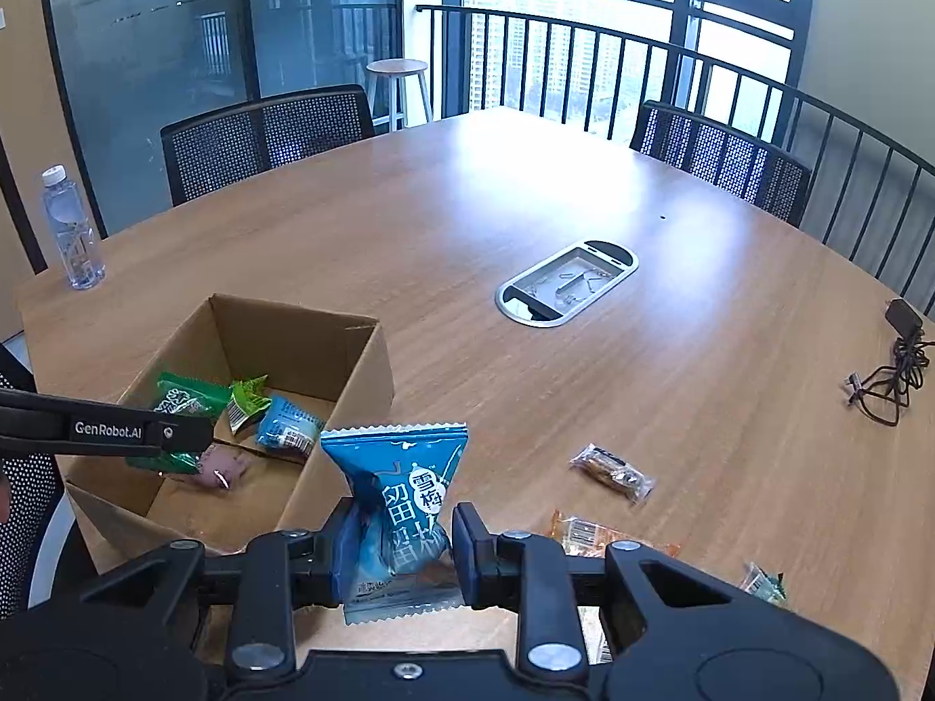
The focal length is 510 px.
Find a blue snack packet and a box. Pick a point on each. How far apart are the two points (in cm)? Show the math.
Blue snack packet: pixel (398, 469), depth ≈ 13.7 cm
Box: pixel (326, 362), depth ≈ 41.5 cm
Offset in the image plane ≈ 7.8 cm
Depth offset = 41.5 − 13.7 = 27.8 cm
Distance = √(offset in the image plane² + depth offset²) = √(7.8² + 27.8²) = 28.9 cm
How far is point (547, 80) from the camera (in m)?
1.83
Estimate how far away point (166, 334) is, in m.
0.53
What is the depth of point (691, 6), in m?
1.28
